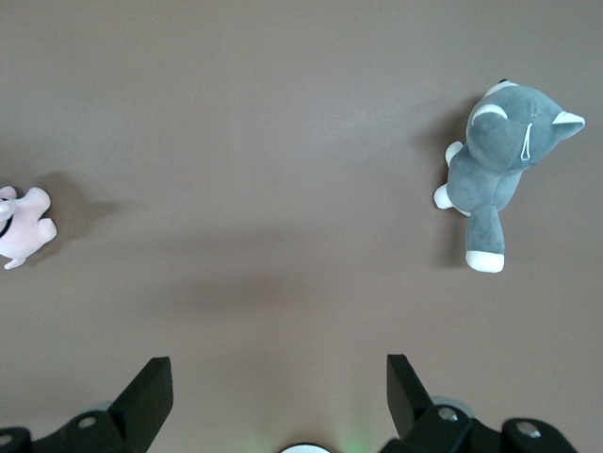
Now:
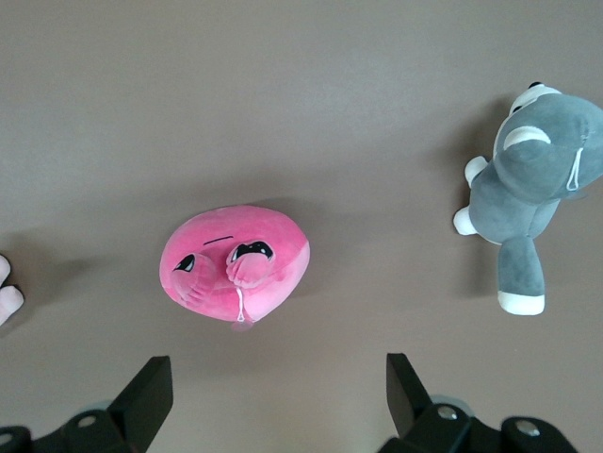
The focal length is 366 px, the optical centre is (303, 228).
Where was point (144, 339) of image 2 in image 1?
[155, 279]
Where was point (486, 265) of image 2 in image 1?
[460, 239]
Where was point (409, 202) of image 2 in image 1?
[397, 177]
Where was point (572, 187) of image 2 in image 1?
[525, 157]
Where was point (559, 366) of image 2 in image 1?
[522, 341]
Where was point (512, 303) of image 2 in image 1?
[476, 259]
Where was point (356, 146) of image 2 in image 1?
[355, 125]
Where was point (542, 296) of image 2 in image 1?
[501, 255]
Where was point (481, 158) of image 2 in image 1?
[459, 142]
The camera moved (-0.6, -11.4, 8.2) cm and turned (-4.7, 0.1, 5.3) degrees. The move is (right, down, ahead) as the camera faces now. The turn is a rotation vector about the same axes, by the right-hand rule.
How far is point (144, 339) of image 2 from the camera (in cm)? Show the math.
Same point in image 1: (155, 279)
Lens distortion: small
With the camera's turn undone = (155, 279) rotated by (4.7, -0.1, -5.3) degrees = (160, 262)
Parallax in y = 262 - 339 = -77 px
Pixels from centre = 262 - 228 = 34 px
Depth = (focal length * move down - pixels from centre * move ahead) / parallax = (366 * (-11.4) - 34 * 8.2) / (-77) = (-4172.4 - 278.8) / (-77) = -4451.2 / (-77) = 57.8 cm
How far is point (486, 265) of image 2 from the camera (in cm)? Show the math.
Same point in image 1: (460, 239)
Lens distortion: small
With the camera's turn undone = (460, 239) rotated by (4.7, -0.1, -5.3) degrees = (459, 194)
Parallax in y = 194 - 265 = -71 px
Pixels from centre = 194 - 228 = -34 px
Depth = (focal length * move down - pixels from centre * move ahead) / parallax = (366 * (-11.4) - (-34) * 8.2) / (-71) = (-4172.4 - (-278.8)) / (-71) = -3893.6 / (-71) = 54.8 cm
